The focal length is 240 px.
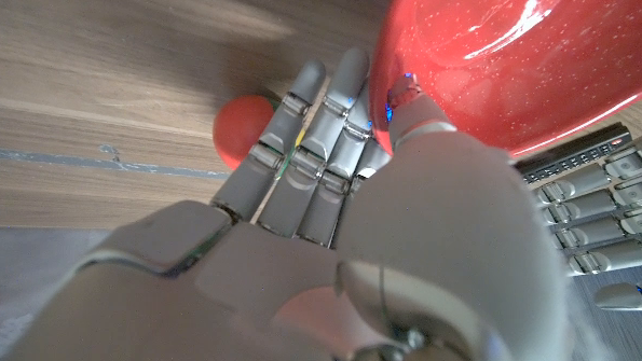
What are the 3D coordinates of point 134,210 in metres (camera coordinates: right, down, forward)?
(-0.279, 0.042, 0.358)

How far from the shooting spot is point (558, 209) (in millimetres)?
219

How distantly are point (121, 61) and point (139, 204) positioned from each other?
255mm

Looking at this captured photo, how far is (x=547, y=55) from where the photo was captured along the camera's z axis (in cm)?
13.1

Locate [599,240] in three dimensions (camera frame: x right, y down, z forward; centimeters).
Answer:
(23.3, 4.7, 20.1)

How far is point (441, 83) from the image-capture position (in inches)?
5.64

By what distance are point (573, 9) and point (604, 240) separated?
0.185 m

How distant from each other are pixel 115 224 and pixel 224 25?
1.404ft

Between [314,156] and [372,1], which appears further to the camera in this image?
[372,1]

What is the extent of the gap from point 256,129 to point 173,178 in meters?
0.188

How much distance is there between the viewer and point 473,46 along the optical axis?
135 millimetres

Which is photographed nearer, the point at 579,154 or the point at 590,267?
the point at 590,267

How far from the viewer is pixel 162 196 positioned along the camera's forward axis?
32.5 cm

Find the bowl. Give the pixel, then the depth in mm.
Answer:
(489, 47), 136 mm

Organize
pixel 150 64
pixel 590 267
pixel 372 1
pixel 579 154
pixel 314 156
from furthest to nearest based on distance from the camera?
pixel 579 154 > pixel 590 267 > pixel 150 64 > pixel 372 1 > pixel 314 156

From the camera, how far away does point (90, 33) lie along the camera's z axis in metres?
0.134

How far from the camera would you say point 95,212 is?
0.353 meters

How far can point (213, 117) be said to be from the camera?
7.81 inches
